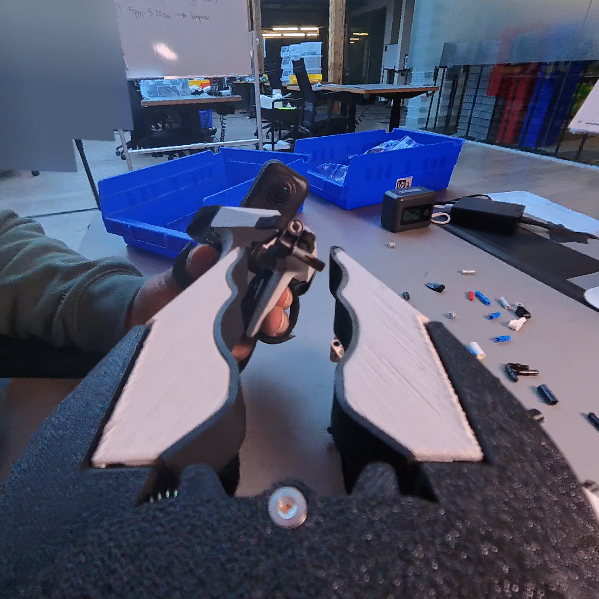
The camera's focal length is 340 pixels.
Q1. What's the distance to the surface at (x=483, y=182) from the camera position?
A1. About 126.0 inches

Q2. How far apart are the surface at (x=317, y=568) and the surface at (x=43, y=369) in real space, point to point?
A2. About 13.8 inches

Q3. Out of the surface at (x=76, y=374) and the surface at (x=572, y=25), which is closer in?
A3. The surface at (x=76, y=374)

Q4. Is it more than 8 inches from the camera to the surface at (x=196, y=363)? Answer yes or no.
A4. No

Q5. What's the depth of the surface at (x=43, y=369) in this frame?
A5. About 12.1 inches

